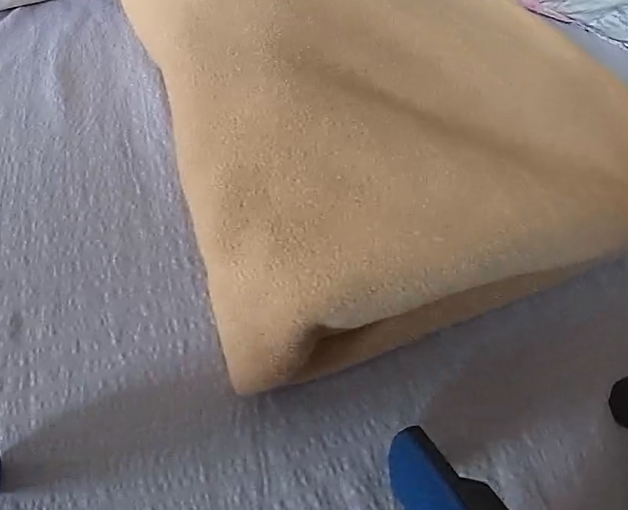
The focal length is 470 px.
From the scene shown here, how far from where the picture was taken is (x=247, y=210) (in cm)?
11.6

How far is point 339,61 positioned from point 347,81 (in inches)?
0.42

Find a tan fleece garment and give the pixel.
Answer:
(388, 148)

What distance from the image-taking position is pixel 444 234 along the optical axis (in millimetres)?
114

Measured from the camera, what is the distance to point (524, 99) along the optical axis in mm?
162

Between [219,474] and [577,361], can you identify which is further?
[577,361]

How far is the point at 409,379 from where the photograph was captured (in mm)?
124

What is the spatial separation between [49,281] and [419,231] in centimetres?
10.1

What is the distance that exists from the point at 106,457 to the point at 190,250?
6.5cm

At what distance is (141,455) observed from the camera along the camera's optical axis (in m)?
0.09

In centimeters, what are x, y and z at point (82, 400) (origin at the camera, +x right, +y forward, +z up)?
(-5.5, 9.9, -3.5)

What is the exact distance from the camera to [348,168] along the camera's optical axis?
0.403ft

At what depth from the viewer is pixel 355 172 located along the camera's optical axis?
0.12 metres

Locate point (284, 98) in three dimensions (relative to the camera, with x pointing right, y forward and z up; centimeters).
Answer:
(-0.7, 13.3, 4.6)

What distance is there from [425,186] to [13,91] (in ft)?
0.60

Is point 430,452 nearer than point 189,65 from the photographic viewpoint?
Yes

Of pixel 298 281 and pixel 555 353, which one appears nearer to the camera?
pixel 298 281

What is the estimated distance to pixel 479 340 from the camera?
0.14m
